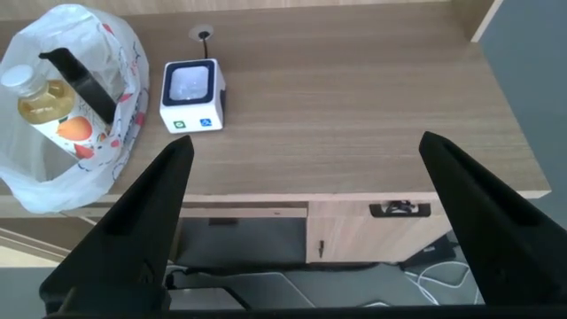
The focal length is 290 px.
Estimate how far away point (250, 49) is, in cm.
60.9
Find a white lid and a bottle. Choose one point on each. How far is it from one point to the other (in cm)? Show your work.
White lid: at (24, 82), depth ~ 33.8 cm
Bottle: at (54, 110), depth ~ 37.0 cm
Difference in the image plane ~ 2.9 cm
Depth difference = 37.0 - 33.8 = 3.2 cm
Distance = sqrt(difference in the image plane**2 + depth difference**2) = sqrt(2.9**2 + 3.2**2) = 4.3 cm
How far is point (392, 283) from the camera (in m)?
1.006
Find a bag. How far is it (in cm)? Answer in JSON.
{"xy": [56, 184], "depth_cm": 38.9}
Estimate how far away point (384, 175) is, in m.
0.439
